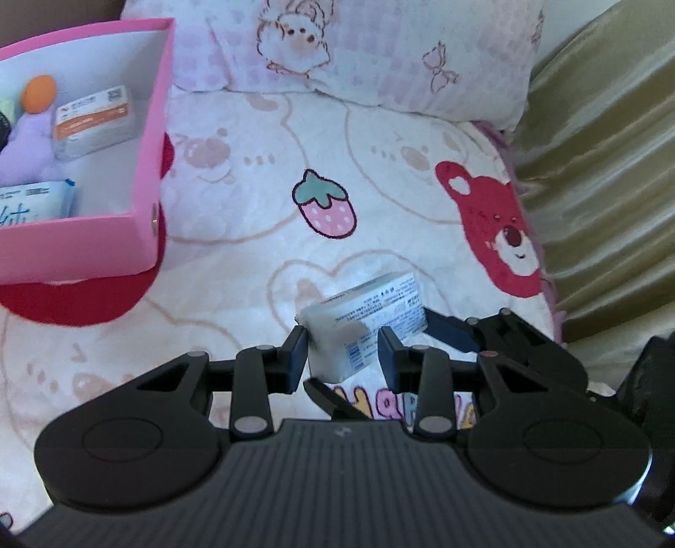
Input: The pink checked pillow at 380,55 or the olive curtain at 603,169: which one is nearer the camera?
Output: The pink checked pillow
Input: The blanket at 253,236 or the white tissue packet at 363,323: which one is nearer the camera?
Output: The white tissue packet
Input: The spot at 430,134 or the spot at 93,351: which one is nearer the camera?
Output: The spot at 93,351
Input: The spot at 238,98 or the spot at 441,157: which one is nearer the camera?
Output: The spot at 238,98
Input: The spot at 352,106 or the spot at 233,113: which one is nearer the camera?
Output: The spot at 233,113
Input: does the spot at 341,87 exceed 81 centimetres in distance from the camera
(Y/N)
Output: N
